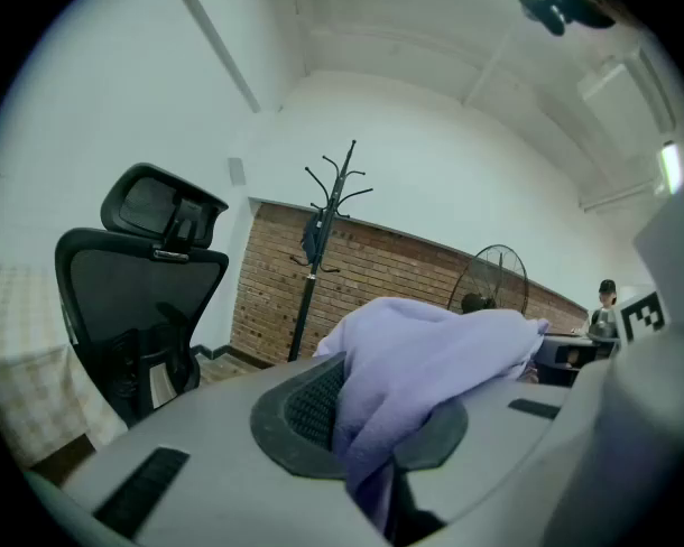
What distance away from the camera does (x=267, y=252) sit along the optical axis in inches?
52.47

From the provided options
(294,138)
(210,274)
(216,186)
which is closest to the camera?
(210,274)

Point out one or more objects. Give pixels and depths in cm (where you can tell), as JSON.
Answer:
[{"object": "cloth", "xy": [415, 359]}, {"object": "coat rack", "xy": [324, 241], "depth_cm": 87.3}]

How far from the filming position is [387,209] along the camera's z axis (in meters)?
1.122

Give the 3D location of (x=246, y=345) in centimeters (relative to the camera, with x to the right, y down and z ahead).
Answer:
(-86.5, 65.0, 134.9)

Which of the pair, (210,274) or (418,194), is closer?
(210,274)

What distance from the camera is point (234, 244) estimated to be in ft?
4.011

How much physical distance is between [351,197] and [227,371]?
5.553 feet

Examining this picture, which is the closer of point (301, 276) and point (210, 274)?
point (210, 274)

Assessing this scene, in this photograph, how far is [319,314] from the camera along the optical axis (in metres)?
1.296

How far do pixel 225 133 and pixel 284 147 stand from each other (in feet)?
1.539

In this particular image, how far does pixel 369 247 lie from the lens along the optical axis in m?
1.270

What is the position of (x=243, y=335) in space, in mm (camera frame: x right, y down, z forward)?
(-877, 554, 1349)

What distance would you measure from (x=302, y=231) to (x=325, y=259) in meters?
0.298

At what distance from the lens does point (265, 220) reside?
1338 millimetres

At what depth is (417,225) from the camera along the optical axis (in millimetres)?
1109

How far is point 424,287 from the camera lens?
123.3cm

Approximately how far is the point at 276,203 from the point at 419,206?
3.546 feet
